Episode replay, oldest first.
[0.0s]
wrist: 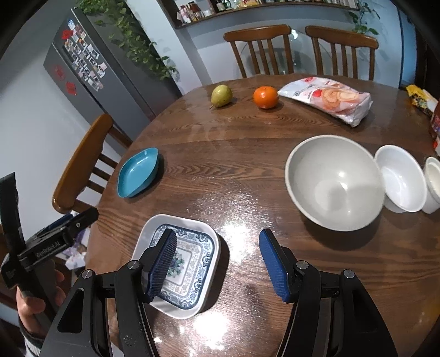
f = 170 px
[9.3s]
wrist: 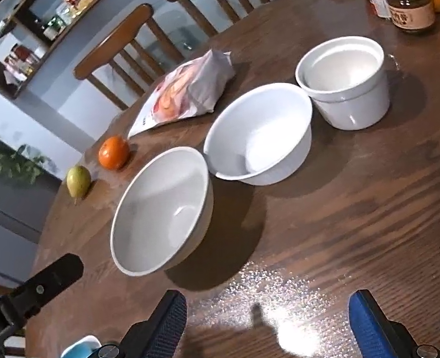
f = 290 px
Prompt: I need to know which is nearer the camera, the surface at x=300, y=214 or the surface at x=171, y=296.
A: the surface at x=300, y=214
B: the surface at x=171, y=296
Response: B: the surface at x=171, y=296

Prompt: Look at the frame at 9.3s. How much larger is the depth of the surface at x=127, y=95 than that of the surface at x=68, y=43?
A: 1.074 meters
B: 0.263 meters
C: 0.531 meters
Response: B: 0.263 meters

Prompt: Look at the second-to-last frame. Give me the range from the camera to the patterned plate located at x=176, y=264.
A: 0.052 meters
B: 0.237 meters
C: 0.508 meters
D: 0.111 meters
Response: B: 0.237 meters

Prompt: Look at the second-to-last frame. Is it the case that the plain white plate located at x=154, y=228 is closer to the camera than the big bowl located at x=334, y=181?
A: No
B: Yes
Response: A: No

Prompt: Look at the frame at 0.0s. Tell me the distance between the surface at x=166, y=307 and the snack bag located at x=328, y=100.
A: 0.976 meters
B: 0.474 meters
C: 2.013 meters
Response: B: 0.474 meters

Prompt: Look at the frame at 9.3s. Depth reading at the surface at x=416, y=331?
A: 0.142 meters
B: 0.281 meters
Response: A: 0.142 meters

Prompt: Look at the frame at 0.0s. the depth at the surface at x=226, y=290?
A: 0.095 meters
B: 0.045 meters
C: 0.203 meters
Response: C: 0.203 meters

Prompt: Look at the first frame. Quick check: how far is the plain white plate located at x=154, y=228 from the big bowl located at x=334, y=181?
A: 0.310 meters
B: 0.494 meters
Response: A: 0.310 meters

